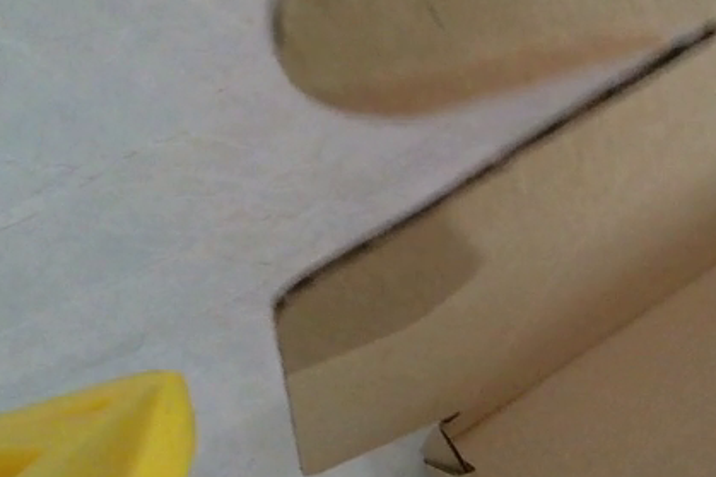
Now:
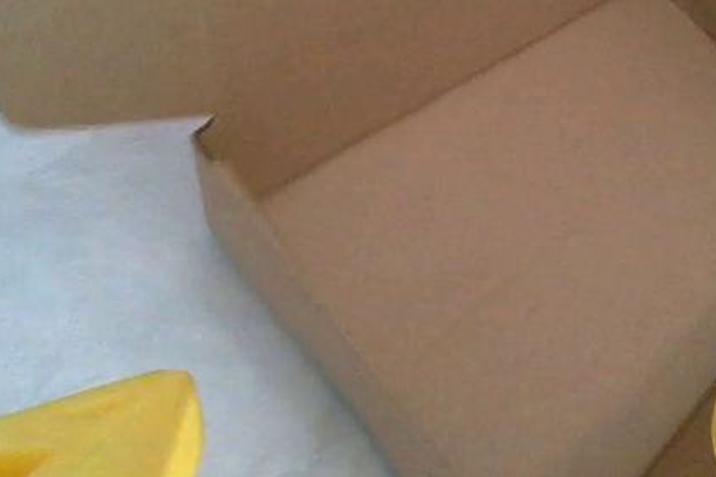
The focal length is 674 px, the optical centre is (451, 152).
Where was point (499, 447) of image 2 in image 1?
out of view
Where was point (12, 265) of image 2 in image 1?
[203, 398]
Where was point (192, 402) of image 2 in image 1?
on the gripper
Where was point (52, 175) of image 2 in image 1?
[241, 308]
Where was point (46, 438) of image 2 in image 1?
on the gripper
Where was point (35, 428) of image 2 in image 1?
on the gripper
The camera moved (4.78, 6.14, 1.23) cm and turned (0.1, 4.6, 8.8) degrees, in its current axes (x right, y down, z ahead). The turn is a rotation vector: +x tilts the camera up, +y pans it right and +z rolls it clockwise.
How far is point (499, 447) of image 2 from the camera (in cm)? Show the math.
Match in image 1: out of view, so can't triangulate
Depth by eye ~ 22.6 cm
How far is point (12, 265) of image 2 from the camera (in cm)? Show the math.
Match in image 1: (203, 398)
Lens distortion: small
Without the rotation = (203, 398) rotated by (-0.1, -4.6, -8.8) degrees = (182, 447)
Parallax in y = 447 - 265 = 182 px
Pixels from centre = 447 - 152 = 295 px
Depth = (focal length * move down - pixels from centre * move ahead) / parallax = (674 * 6.14 - 295 * 1.23) / 182 = (4138.36 - 362.85) / 182 = 3775.51 / 182 = 20.7 cm
